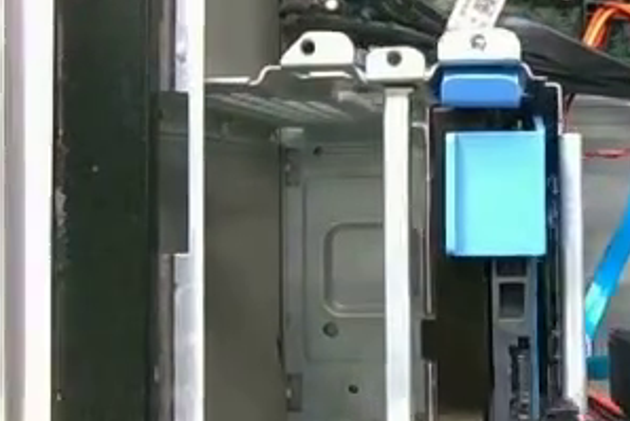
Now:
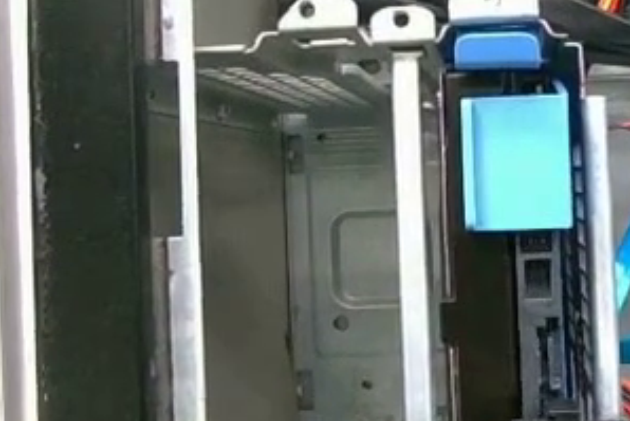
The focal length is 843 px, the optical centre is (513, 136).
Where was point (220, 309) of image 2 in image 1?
[217, 316]
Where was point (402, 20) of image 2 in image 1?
[395, 59]
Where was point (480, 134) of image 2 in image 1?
[462, 167]
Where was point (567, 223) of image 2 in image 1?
[540, 250]
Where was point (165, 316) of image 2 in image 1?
[170, 326]
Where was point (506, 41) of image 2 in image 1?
[489, 82]
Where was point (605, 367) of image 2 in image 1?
[572, 383]
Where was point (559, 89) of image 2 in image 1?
[537, 126]
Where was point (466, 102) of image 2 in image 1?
[450, 136]
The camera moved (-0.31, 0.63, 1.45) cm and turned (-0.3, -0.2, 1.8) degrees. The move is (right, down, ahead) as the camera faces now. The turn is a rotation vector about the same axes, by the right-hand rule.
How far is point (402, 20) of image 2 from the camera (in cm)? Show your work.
Match in image 1: (395, 59)
Lens distortion: small
Corrected for the turn = (395, 59) rotated by (0.3, 0.2, -1.8) degrees = (396, 58)
Parallax in y = 58 - 20 = 38 px
Pixels from centre = 58 - 136 = -78 px
Depth = (focal length * move down - pixels from centre * move ahead) / parallax = (843 * 0.63 - (-78) * 1.45) / 38 = (531.09 - (-113.1)) / 38 = 644.19 / 38 = 17.0 cm
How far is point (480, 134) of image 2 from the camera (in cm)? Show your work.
Match in image 1: (462, 167)
Lens distortion: small
Corrected for the turn = (462, 167) rotated by (0.3, 0.2, -1.8) degrees = (466, 164)
Parallax in y = 164 - 134 = 30 px
Pixels from centre = 164 - 136 = 28 px
Depth = (focal length * move down - pixels from centre * move ahead) / parallax = (843 * 0.63 - 28 * 1.45) / 30 = (531.09 - 40.6) / 30 = 490.49 / 30 = 16.3 cm
